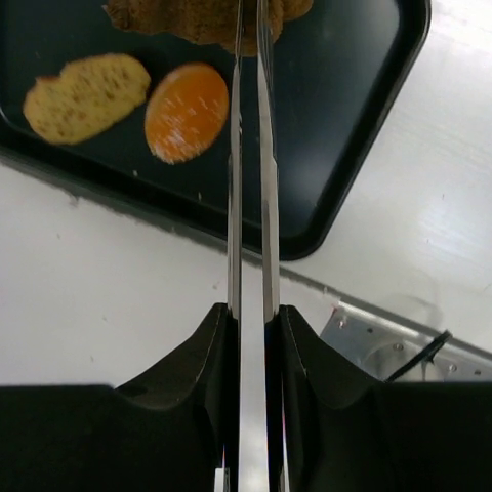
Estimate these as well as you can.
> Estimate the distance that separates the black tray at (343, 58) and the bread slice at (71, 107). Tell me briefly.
Just about 8.5 in.
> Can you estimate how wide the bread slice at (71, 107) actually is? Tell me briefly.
Somewhere near 2.4 in.
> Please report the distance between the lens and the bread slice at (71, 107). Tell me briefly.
Estimated at 12.6 in.
